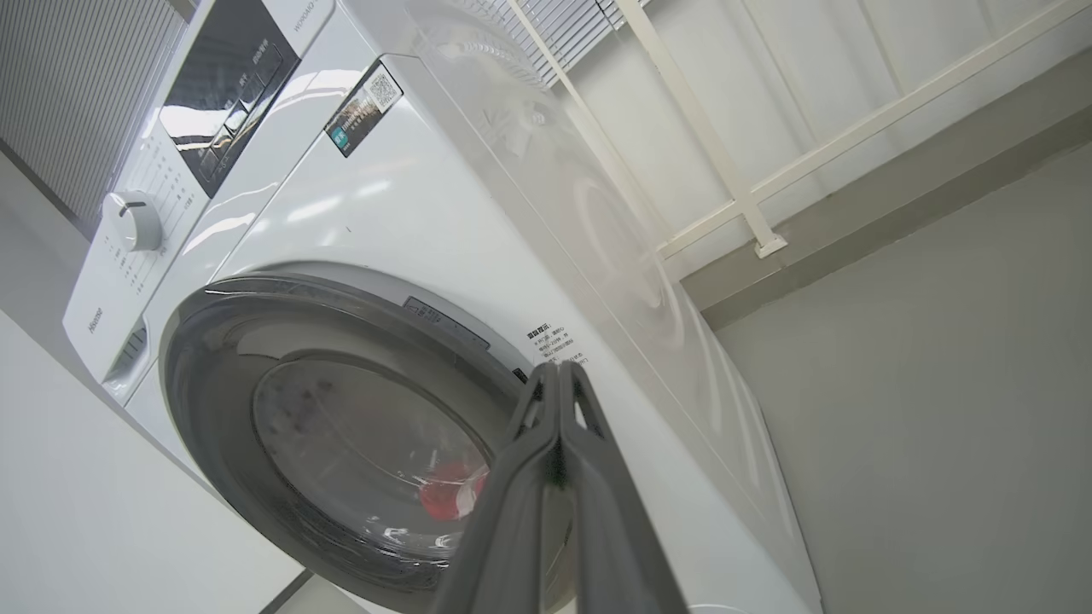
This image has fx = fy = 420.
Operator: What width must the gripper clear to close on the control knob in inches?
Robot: 1.7
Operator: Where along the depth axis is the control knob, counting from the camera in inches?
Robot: 14.2
